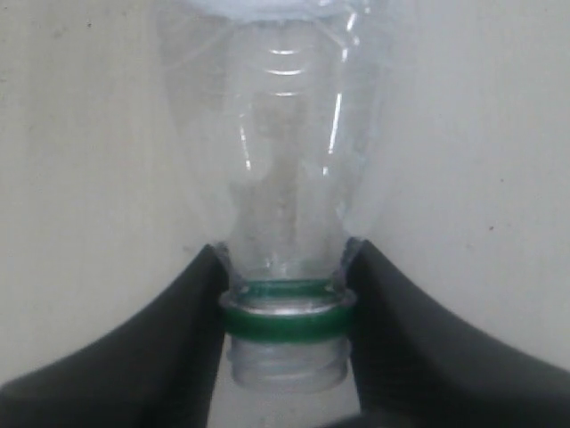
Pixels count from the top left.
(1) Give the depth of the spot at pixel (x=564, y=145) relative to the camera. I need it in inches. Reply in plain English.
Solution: Measured from the camera, the spot at pixel (x=564, y=145) is 5.0 in away.
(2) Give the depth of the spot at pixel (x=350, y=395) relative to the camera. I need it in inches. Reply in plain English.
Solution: Measured from the camera, the spot at pixel (x=350, y=395) is 5.1 in away.
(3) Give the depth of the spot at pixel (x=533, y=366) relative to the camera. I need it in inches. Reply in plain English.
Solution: Measured from the camera, the spot at pixel (x=533, y=366) is 2.5 in away.
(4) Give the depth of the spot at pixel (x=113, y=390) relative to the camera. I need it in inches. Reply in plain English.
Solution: Measured from the camera, the spot at pixel (x=113, y=390) is 2.4 in away.
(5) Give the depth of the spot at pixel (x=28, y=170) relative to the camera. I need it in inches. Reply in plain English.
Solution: Measured from the camera, the spot at pixel (x=28, y=170) is 6.0 in away.
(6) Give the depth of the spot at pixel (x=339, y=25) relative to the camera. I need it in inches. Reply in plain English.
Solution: Measured from the camera, the spot at pixel (x=339, y=25) is 5.4 in away.
